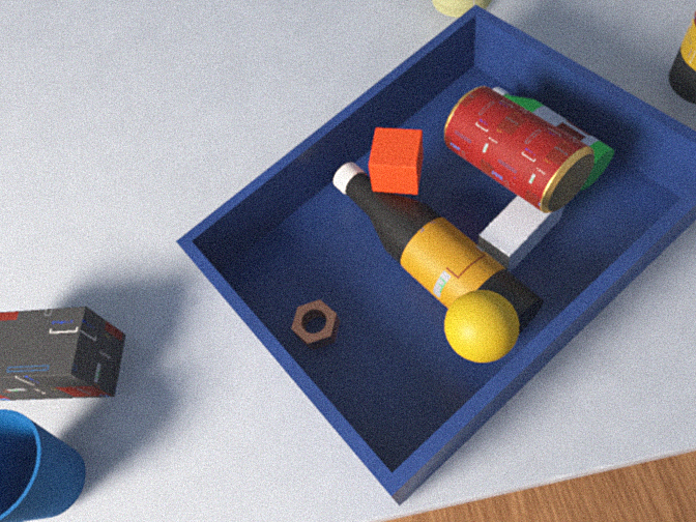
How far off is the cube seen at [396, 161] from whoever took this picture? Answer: 541 mm.
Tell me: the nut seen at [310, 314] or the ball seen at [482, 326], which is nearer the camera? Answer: The ball.
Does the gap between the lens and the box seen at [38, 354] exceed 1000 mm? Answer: No.
